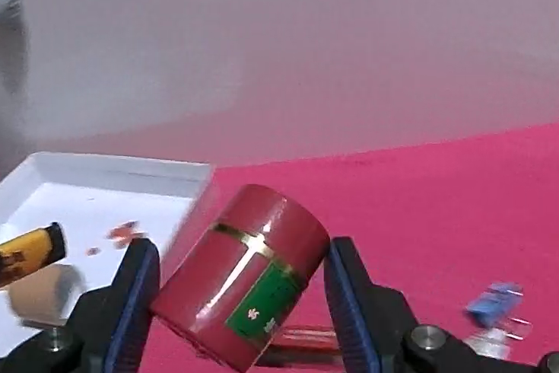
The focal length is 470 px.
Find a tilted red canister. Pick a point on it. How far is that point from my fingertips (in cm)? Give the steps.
Where the fingertips would meet: pixel (243, 253), depth ≈ 12.9 cm
Tilted red canister: pixel (246, 282), depth ≈ 9.5 cm
Ahead = object depth - fingertip depth = 9.5 - 12.9 = -3.4 cm
Right of the fingertips ≈ 0.0 cm
Down from the fingertips ≈ -0.3 cm
Total distance = √(ahead² + right² + down²) = √((-3.4)² + 0.0² + (-0.3)²) = 3.4 cm
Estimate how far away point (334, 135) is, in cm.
44.4
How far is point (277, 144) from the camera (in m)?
0.462
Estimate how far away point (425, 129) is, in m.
0.420
